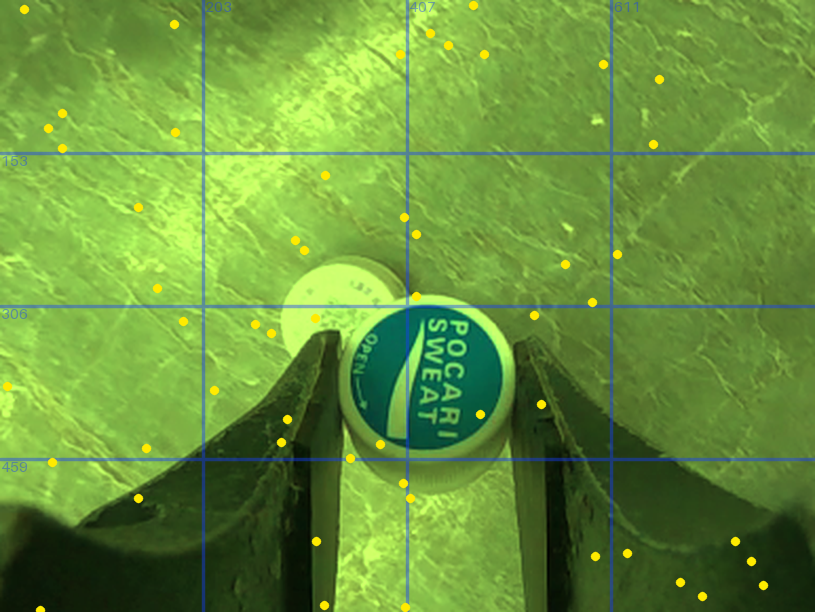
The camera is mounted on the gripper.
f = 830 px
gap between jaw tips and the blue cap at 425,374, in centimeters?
1.6 cm.
